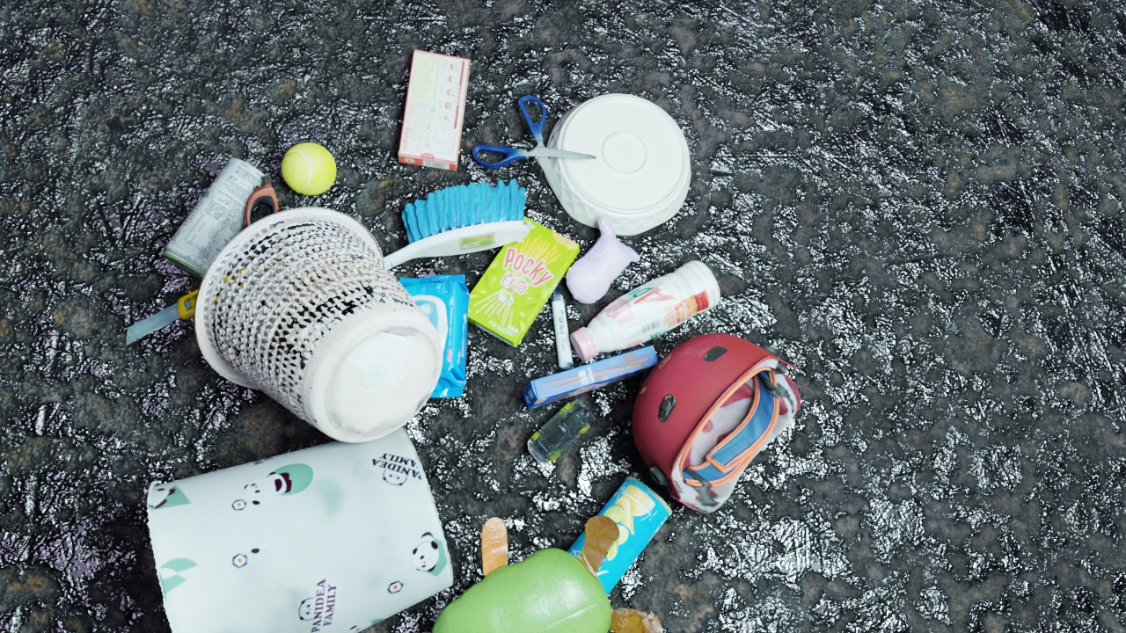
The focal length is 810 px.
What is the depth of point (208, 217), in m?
0.949
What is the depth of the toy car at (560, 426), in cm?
99.7
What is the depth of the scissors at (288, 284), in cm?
98.4
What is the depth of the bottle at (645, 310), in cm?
103.8
